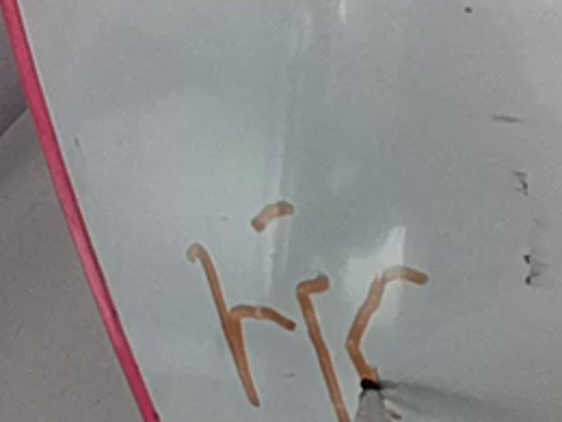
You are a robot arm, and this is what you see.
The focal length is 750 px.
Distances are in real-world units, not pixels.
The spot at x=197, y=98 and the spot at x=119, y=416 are nineteen centimetres apart.
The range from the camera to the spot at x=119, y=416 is twenty-nine centimetres.
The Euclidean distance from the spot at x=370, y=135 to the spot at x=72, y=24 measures seven centimetres.
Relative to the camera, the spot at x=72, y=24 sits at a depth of fifteen centimetres.
